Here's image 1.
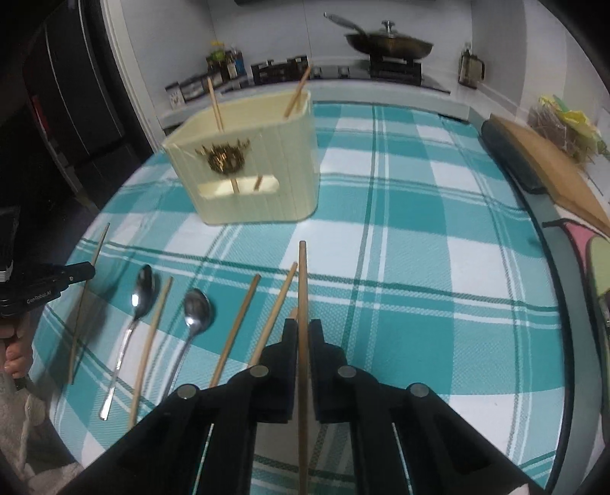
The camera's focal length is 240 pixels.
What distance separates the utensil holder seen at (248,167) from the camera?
Roughly 216 mm.

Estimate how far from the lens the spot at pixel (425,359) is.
Roughly 166 mm.

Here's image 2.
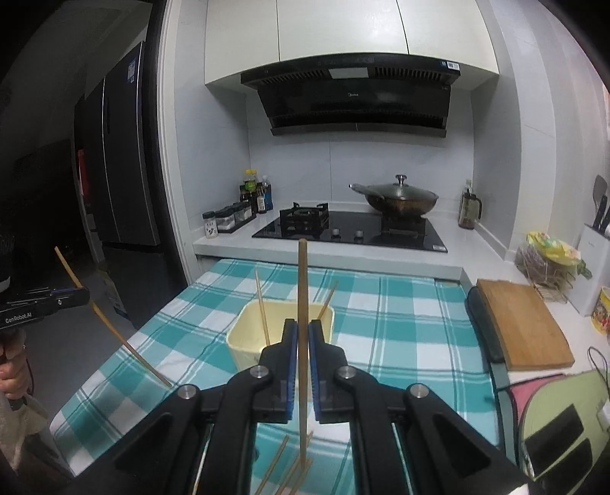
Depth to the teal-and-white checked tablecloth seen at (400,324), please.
Roughly 519 mm.

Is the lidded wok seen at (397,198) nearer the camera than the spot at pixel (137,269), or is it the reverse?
The lidded wok seen at (397,198).

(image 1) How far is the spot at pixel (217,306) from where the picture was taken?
Roughly 225 mm.

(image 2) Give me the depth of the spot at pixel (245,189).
Roughly 1208 mm.

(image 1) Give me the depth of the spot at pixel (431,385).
Roughly 152 mm.

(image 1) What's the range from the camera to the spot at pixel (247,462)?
Roughly 40 mm.

